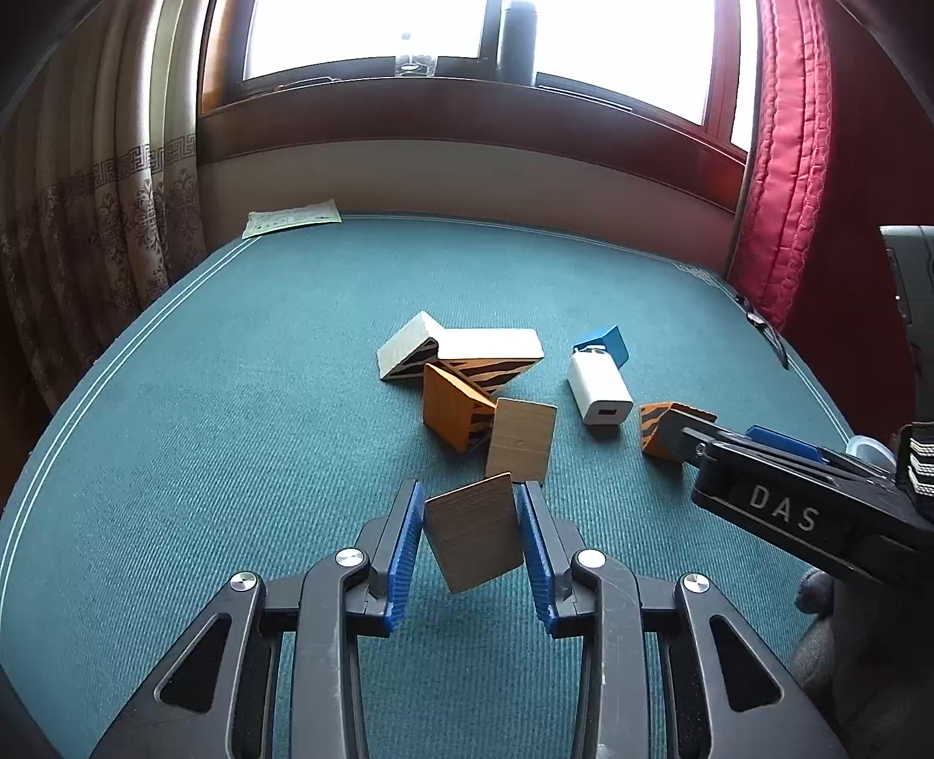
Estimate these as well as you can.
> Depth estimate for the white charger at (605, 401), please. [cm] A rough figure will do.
Somewhere near 19 centimetres.
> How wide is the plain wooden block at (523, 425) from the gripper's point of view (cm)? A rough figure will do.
The plain wooden block at (523, 425): about 3 centimetres.
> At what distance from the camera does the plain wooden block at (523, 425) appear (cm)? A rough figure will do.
Depth: 17 centimetres.
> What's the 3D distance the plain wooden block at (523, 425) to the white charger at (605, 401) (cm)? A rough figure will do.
Approximately 6 centimetres.
